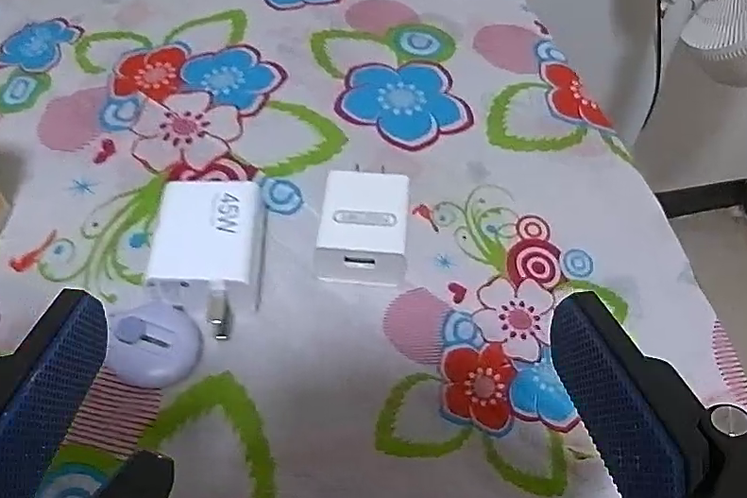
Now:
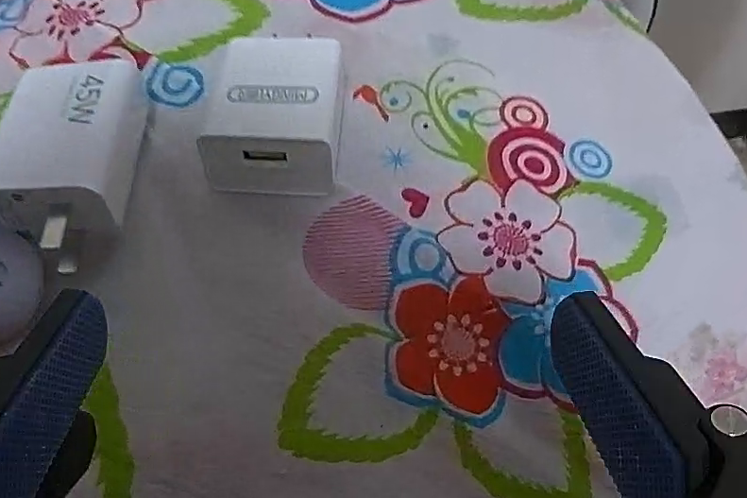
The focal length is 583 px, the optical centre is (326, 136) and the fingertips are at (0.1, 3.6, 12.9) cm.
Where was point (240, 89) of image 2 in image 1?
[341, 213]
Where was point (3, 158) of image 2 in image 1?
[166, 254]
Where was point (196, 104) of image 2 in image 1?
[298, 213]
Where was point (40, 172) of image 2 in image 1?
[200, 267]
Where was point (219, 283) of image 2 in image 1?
[328, 345]
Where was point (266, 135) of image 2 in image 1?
[362, 248]
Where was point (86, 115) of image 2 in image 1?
[230, 226]
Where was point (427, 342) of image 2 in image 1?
[464, 385]
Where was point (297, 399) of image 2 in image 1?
[385, 419]
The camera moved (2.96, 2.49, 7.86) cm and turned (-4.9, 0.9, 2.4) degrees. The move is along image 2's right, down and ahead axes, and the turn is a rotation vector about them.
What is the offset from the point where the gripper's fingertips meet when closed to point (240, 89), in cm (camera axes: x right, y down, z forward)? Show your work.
In image 1: (341, 213)
Lens distortion: small
With the camera's turn undone = (341, 213) rotated by (4.9, -0.9, -2.4) degrees = (334, 162)
Parallax in x = 334 - 240 = 94 px
Pixels from centre = 334 - 326 = 8 px
Depth = (focal length * move right - pixels from centre * move ahead) / parallax = (583 * 2.96 - 8 * 7.86) / 94 = (1725.68 - 62.88) / 94 = 1662.8 / 94 = 17.7 cm
Right of the camera = (x - centre x) * depth / focal length = (240 - 326) * 17.7 / 583 = -2.6 cm
Down from the camera = (y - centre y) * depth / focal length = (89 - 136) * 17.7 / 583 = -1.4 cm
Offset = (right, down, depth) - fingertips = (-2.6, -1.4, 17.7) - (0.1, 3.6, 12.9) = (-2.7, -5.0, 4.8) cm
Is that point where the fingertips would close? no
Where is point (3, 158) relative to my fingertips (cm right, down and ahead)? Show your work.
In image 1: (166, 254)
Lens distortion: too large to triangulate
Depth ≈ 15.5 cm
Right of the camera ≈ -9.7 cm
Down from the camera ≈ 0.6 cm
Offset = (right, down, depth) - fingertips = (-9.7, 0.6, 15.5) - (0.1, 3.6, 12.9) = (-9.8, -3.0, 2.6) cm
Is that point where the fingertips would close? no
